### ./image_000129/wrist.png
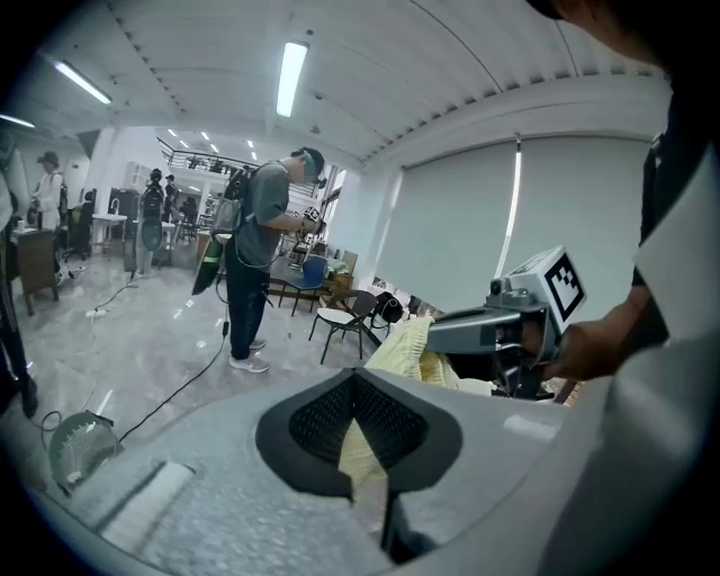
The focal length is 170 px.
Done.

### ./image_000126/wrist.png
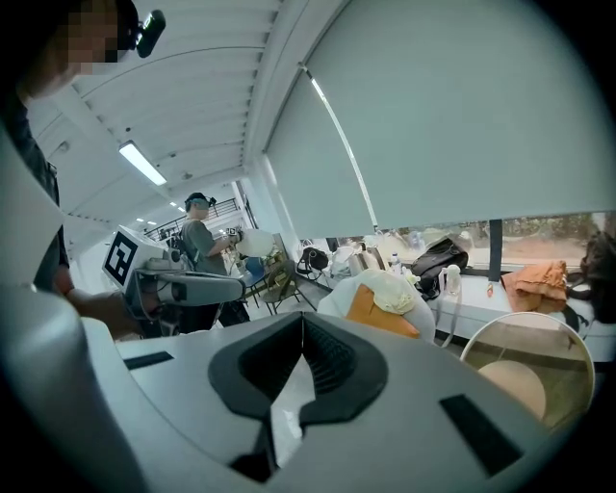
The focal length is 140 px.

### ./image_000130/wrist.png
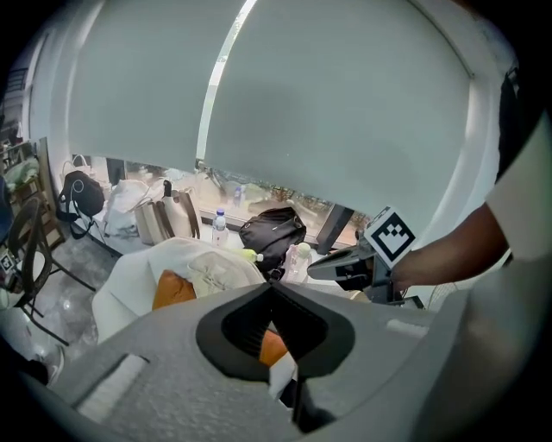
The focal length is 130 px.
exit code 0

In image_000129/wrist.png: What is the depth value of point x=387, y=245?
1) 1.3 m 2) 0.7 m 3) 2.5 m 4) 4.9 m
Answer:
3
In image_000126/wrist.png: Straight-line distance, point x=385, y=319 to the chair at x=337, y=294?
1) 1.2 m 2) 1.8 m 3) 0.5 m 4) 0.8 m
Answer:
3
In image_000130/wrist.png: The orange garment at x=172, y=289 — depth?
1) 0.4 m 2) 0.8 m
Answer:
1
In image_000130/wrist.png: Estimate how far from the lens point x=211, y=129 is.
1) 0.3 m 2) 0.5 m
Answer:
2
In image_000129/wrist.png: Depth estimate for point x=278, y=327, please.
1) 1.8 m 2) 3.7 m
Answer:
1
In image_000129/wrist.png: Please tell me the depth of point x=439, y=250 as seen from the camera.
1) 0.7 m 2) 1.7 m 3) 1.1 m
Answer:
2
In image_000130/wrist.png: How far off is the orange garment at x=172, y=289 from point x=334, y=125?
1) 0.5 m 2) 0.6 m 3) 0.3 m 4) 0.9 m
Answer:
4
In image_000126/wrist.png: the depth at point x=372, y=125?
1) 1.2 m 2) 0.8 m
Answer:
2
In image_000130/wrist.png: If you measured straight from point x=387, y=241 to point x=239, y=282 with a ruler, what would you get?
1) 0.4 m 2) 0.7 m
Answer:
1
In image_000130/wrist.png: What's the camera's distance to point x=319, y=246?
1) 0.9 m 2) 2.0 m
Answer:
1
